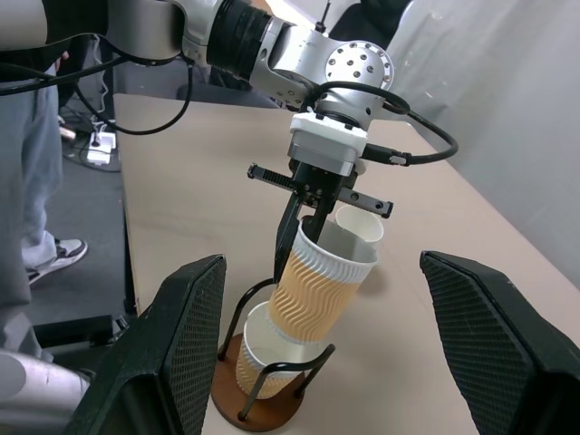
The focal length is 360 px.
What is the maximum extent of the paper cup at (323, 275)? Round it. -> 10cm
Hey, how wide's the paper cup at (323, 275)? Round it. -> 6cm
